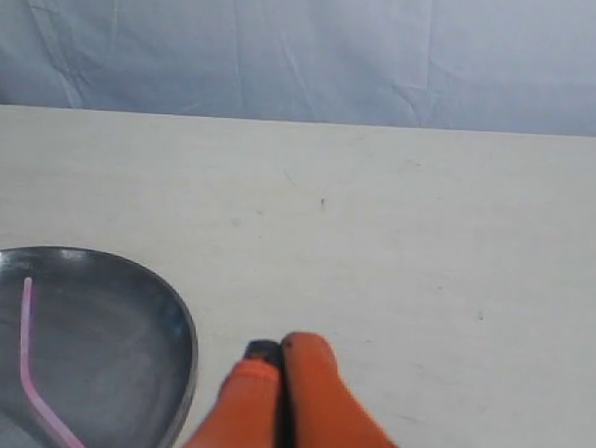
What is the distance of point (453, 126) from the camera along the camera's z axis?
2.645ft

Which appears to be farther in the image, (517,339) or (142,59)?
(142,59)

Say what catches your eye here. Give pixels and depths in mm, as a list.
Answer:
- plate (158, 309): 407 mm

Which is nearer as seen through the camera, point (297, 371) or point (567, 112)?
point (297, 371)

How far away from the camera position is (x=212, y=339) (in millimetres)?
402

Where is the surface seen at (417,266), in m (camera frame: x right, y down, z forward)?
(0.094, 0.033, 0.475)

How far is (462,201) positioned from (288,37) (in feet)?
1.124

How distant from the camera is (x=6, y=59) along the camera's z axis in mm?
825

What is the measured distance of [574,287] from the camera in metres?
0.453

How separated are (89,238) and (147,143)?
0.194 metres

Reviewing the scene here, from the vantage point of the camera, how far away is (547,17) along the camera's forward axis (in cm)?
72.5

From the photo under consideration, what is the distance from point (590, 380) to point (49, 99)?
0.770 m

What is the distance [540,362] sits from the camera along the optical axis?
38.8cm

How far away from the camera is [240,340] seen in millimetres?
402

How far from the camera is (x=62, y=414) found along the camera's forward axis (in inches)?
13.58

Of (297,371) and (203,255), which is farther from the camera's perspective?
(203,255)

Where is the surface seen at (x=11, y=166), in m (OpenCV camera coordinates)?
(-0.300, -0.061, 0.622)

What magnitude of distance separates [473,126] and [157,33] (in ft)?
1.423
